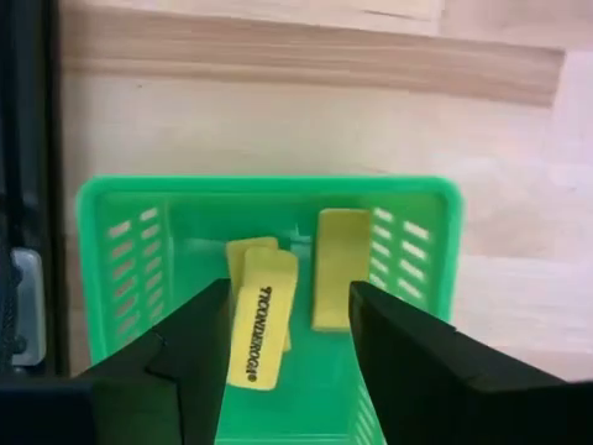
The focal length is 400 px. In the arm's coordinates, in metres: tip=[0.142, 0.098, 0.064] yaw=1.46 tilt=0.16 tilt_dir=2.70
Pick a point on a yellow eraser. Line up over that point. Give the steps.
Yellow eraser: pixel (266, 298)
Going straight down, the gripper lands at: (273, 248)
Offset right in the picture ~ -0.003 m
Offset up in the picture ~ -0.018 m
Picture right, in the arm's axes = (cos(yaw), sin(yaw)) = (cos(1.46), sin(1.46)) = (0.111, 0.994)
Picture up, in the arm's axes = (-sin(yaw), cos(yaw)) = (-0.994, 0.111)
Move = offset right * picture right + offset up * picture up = -0.003 * (0.111, 0.994) + (-0.018) * (-0.994, 0.111) = (0.018, -0.005) m
Goal = tip + move = (0.142, 0.098) + (0.018, -0.005) = (0.160, 0.093) m
Distance to move = sqrt(0.018**2 + (-0.005)**2) = 0.019 m
Lined up to begin with (within 0.02 m)? 0.019 < 0.02, so yes
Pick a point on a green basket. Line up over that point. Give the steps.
Green basket: pixel (158, 223)
Going straight down, the gripper lands at: (273, 248)
Offset right in the picture ~ -0.047 m
Offset up in the picture ~ 0.009 m
Picture right, in the arm's axes = (cos(yaw), sin(yaw)) = (cos(1.46), sin(1.46)) = (0.111, 0.994)
Picture up, in the arm's axes = (-sin(yaw), cos(yaw)) = (-0.994, 0.111)
Move = offset right * picture right + offset up * picture up = -0.047 * (0.111, 0.994) + 0.009 * (-0.994, 0.111) = (-0.014, -0.046) m
Goal = tip + move = (0.142, 0.098) + (-0.014, -0.046) = (0.128, 0.052) m
Distance to move = sqrt((-0.014)**2 + (-0.046)**2) = 0.048 m
Lined up to begin with (within 0.02 m)? 0.048 >= 0.02, so no
